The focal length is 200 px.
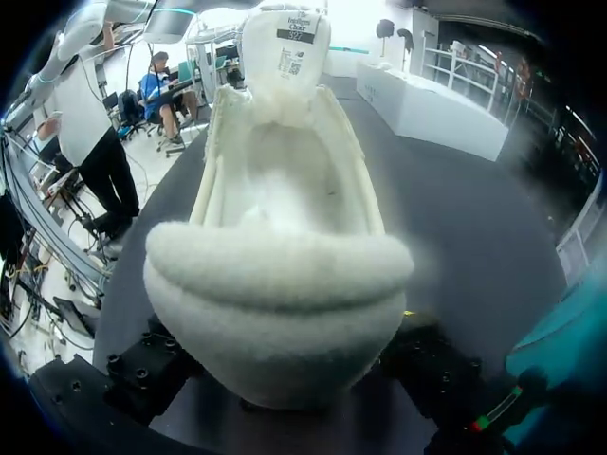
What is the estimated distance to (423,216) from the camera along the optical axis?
0.569ft

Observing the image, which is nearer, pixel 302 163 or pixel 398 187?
pixel 302 163

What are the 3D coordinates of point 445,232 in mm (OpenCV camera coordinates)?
(147, 4, 160)

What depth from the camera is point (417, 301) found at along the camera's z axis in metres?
0.122

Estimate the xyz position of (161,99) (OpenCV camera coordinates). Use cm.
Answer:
(-129.7, -123.9, 127.8)

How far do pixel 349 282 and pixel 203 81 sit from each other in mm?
2407

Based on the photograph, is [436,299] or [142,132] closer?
[436,299]

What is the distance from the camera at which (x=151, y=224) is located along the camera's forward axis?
0.594 feet

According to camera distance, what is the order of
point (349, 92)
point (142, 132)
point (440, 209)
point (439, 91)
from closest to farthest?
point (440, 209) → point (439, 91) → point (349, 92) → point (142, 132)

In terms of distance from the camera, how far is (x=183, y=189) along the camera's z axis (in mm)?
215

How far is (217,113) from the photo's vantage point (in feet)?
0.276

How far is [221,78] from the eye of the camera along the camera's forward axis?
272.6 cm

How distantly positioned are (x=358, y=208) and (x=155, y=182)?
6.899 feet

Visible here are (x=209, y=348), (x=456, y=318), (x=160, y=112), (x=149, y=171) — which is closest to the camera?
(x=209, y=348)

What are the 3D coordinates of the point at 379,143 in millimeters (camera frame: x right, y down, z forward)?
(125, -129, 266)

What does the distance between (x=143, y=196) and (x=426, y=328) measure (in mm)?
2045

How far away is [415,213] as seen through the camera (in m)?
0.176

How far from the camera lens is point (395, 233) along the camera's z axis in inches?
6.38

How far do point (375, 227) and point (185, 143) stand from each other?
2.125m

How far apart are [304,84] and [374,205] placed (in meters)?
0.112

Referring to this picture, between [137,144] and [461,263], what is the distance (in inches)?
155.01

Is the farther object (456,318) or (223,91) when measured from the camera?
(456,318)

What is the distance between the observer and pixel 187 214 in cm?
18.6
